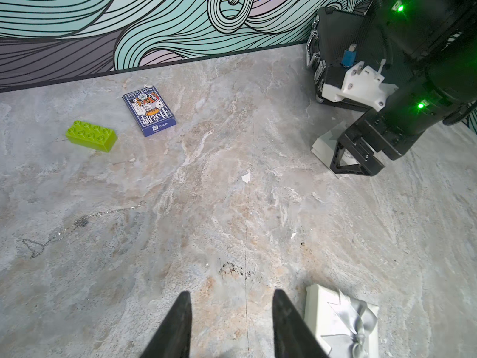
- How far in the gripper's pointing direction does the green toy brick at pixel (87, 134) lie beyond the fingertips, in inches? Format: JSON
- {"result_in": 10.0}
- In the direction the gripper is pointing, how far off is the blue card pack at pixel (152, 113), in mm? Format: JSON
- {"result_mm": 307}
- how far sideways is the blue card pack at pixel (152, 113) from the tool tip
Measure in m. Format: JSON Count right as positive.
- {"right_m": -0.139}
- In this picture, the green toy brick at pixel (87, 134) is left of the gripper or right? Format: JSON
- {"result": "left"}
